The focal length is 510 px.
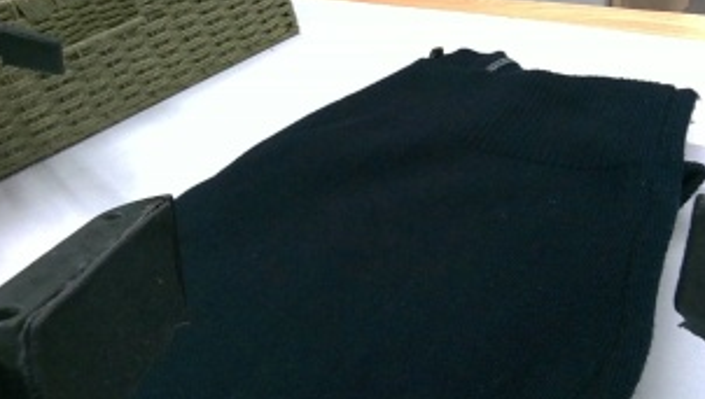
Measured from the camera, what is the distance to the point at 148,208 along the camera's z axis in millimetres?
85

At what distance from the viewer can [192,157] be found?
0.371 m

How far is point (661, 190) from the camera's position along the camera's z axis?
199 mm

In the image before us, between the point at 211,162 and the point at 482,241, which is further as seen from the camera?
the point at 211,162

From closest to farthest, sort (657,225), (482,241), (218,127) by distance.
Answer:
(657,225), (482,241), (218,127)

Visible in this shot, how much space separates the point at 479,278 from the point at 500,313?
2.0 cm

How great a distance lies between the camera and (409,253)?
0.229 m

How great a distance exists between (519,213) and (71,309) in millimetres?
193

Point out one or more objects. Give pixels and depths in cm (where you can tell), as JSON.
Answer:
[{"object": "basket", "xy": [122, 10]}, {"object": "garment", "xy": [449, 199], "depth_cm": 24.8}]

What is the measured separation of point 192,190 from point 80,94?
202 mm

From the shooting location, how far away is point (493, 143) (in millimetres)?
267

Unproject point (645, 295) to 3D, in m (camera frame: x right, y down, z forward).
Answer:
(0.103, 0.034, 0.174)

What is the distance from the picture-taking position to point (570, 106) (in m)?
0.262

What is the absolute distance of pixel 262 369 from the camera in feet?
0.665

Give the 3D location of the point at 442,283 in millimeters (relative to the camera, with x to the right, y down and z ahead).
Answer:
(37, 34, 210)

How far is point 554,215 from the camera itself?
0.704 ft

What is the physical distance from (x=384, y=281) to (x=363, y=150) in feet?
0.327

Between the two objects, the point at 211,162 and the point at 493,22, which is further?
the point at 493,22
